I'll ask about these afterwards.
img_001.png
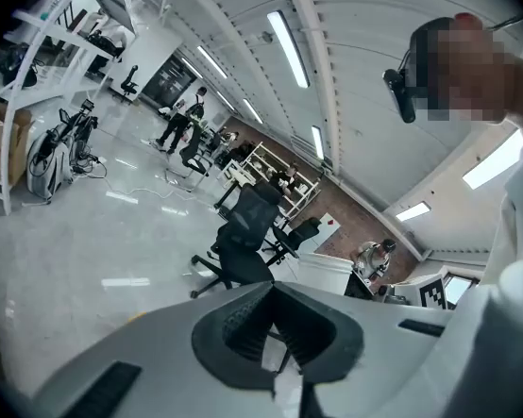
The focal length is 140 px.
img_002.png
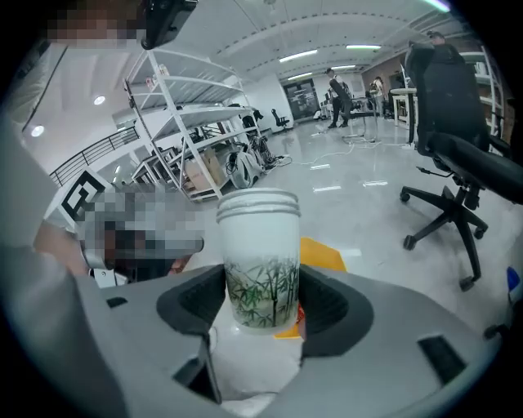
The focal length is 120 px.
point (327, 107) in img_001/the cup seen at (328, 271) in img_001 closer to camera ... cup seen at (328, 271) in img_001
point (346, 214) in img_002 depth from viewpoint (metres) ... 0.64
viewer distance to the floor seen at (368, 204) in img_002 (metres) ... 0.62
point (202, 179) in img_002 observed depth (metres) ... 1.28
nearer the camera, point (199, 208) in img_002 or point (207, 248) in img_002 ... point (207, 248) in img_002
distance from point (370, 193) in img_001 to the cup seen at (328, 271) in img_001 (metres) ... 4.55
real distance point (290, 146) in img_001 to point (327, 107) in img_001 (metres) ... 3.05
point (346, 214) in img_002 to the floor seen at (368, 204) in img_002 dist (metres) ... 0.18
